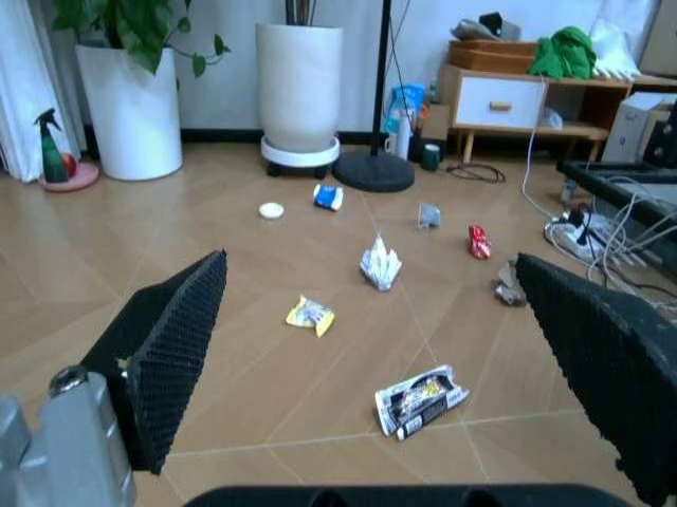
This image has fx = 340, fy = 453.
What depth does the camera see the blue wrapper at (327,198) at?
approx. 140.4 centimetres
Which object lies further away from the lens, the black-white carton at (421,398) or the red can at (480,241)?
the red can
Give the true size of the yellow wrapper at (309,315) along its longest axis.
approx. 11.4 centimetres
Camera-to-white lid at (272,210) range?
approx. 133.4 centimetres
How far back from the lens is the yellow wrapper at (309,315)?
approx. 90.2 centimetres
